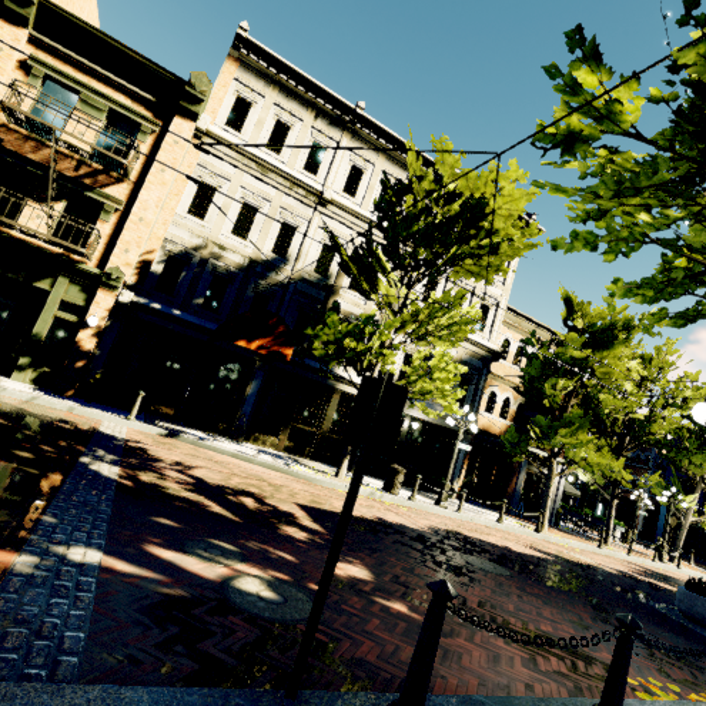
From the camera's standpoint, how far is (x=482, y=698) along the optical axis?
3.45 meters

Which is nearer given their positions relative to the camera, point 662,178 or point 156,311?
point 662,178

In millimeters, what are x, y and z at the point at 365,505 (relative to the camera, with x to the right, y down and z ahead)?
(376, 4013, 12135)

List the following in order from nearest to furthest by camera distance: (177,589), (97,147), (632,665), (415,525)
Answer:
(177,589) < (632,665) < (415,525) < (97,147)

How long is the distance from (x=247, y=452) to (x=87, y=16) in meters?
17.9

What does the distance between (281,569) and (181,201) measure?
14.7 metres

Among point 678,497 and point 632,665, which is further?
point 678,497

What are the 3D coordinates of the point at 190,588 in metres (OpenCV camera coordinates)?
(-1.45, 2.12, 4.28)

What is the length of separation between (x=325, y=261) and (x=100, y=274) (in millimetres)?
8018

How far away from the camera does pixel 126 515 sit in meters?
5.74

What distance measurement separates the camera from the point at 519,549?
41.3ft

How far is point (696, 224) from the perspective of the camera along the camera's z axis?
17.7 ft

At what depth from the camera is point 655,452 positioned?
42727 millimetres

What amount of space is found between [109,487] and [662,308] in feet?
29.1

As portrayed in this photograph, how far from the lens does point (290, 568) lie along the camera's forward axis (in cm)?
557

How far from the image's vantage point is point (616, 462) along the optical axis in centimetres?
2024

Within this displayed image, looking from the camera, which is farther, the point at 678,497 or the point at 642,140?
the point at 678,497

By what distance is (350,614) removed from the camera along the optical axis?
15.5 feet

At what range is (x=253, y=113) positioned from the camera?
1773 centimetres

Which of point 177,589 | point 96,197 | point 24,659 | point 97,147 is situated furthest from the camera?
point 96,197

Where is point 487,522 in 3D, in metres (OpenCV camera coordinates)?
(4.75, 5.95, 15.87)

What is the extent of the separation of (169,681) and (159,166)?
52.9ft

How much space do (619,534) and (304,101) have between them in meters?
28.2
